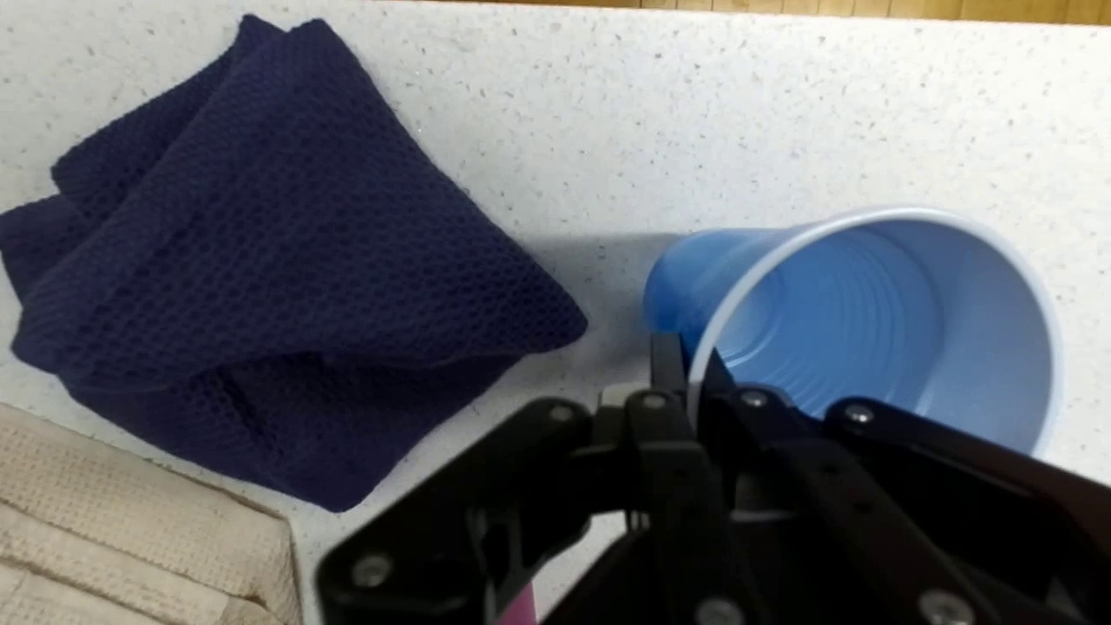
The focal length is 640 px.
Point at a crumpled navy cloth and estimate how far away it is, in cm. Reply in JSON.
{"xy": [286, 226], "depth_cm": 22.4}
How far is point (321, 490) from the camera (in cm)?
28.2
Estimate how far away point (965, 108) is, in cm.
27.1
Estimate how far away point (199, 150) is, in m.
0.219
